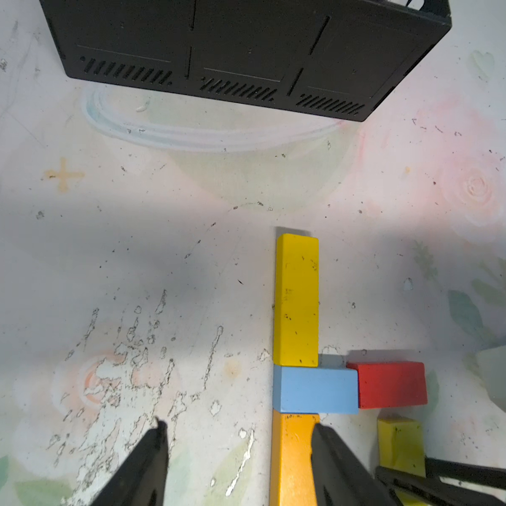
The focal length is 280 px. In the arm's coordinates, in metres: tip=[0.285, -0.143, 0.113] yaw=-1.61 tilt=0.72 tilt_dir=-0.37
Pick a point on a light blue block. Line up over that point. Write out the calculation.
Light blue block: at (313, 391)
Going straight down, the gripper lands at: (199, 375)
Gap right in the image: about 0.077 m
Gap up in the image: about -0.011 m
Image right, in the arm's axes = (cos(yaw), sin(yaw)) = (cos(-1.61), sin(-1.61)) = (-0.039, -0.999)
Image up, in the arm's axes = (-sin(yaw), cos(yaw)) = (0.999, -0.039)
Move = gap right * image right + gap up * image up = 0.077 * (-0.039, -0.999) + (-0.011) * (0.999, -0.039) = (-0.014, -0.076) m
New position = tip + move = (0.285, -0.143) + (-0.014, -0.076) = (0.271, -0.219) m
Distance to move = sqrt((-0.014)^2 + (-0.076)^2) = 0.077 m
Lined up before moving (within 0.02 m)? 0.077 >= 0.02, so no
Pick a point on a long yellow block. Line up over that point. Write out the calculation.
Long yellow block: at (297, 248)
Going straight down, the gripper lands at: (199, 375)
Gap right in the image: about 0.069 m
Gap up in the image: about 0.084 m
Image right, in the arm's axes = (cos(yaw), sin(yaw)) = (cos(-1.61), sin(-1.61)) = (-0.039, -0.999)
Image up, in the arm's axes = (-sin(yaw), cos(yaw)) = (0.999, -0.039)
Move = gap right * image right + gap up * image up = 0.069 * (-0.039, -0.999) + 0.084 * (0.999, -0.039) = (0.081, -0.072) m
New position = tip + move = (0.285, -0.143) + (0.081, -0.072) = (0.366, -0.215) m
Distance to move = sqrt(0.081^2 + (-0.072)^2) = 0.108 m
Lined up before moving (within 0.02 m)? 0.108 >= 0.02, so no
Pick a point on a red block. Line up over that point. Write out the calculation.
Red block: at (392, 382)
Going straight down, the gripper lands at: (199, 375)
Gap right in the image: about 0.143 m
Gap up in the image: about -0.008 m
Image right, in the arm's axes = (cos(yaw), sin(yaw)) = (cos(-1.61), sin(-1.61)) = (-0.039, -0.999)
Image up, in the arm's axes = (-sin(yaw), cos(yaw)) = (0.999, -0.039)
Move = gap right * image right + gap up * image up = 0.143 * (-0.039, -0.999) + (-0.008) * (0.999, -0.039) = (-0.014, -0.143) m
New position = tip + move = (0.285, -0.143) + (-0.014, -0.143) = (0.271, -0.286) m
Distance to move = sqrt((-0.014)^2 + (-0.143)^2) = 0.144 m
Lined up before moving (within 0.02 m)? 0.144 >= 0.02, so no
